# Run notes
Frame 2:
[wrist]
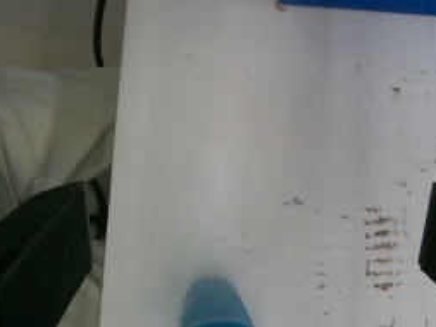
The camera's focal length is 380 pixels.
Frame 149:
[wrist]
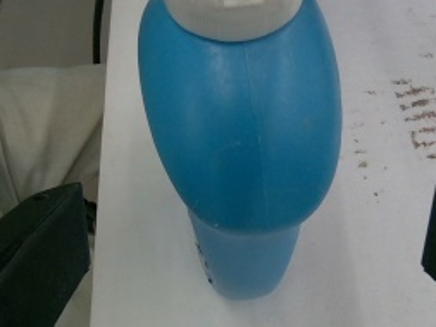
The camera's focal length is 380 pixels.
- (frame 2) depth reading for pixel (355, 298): 31.4 cm.
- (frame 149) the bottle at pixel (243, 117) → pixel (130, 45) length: 26.6 cm.
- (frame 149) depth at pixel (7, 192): 43.5 cm.
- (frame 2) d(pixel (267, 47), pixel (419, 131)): 16.1 cm.
